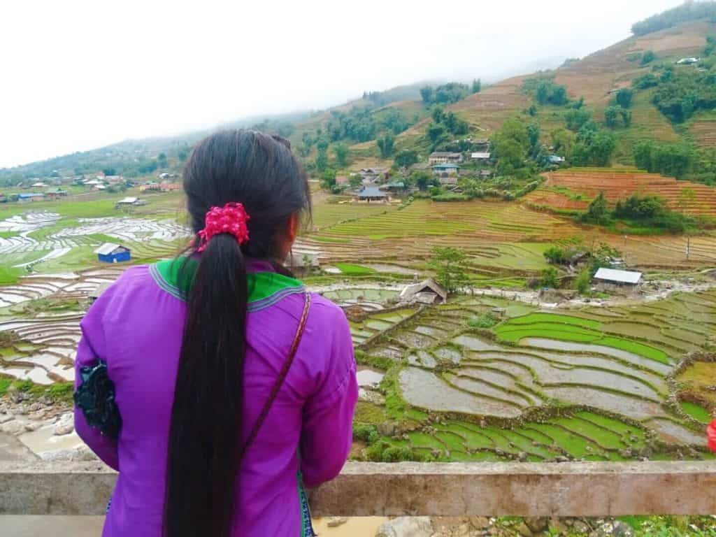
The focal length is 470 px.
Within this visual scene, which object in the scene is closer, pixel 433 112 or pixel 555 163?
pixel 555 163

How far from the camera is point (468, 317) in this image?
20641mm

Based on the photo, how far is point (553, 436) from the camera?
1179 cm

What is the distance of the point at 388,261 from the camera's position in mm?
31672

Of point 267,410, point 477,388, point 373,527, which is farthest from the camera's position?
point 477,388

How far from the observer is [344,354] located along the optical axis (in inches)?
55.8

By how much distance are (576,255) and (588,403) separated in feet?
55.7

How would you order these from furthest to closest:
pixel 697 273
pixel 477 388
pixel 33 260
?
pixel 33 260 > pixel 697 273 > pixel 477 388

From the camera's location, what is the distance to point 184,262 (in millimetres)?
1364

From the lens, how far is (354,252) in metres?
33.9

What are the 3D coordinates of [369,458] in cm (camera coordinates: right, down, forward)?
(27, 448, 1111)

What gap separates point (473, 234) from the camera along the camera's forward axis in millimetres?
35906

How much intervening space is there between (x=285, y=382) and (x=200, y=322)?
0.92 feet

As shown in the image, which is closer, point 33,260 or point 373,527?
point 373,527

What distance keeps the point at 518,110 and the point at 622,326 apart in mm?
66973

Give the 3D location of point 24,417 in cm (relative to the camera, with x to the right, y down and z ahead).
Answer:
(-1076, 481, 1516)

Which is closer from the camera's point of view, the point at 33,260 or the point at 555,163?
the point at 33,260

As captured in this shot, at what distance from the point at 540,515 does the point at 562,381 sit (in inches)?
519

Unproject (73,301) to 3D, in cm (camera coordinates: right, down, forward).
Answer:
(-1601, 187, 2642)

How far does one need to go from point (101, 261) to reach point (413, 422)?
31.3m

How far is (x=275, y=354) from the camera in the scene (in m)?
1.28

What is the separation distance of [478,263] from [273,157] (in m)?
28.8

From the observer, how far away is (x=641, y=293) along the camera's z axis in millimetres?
23641
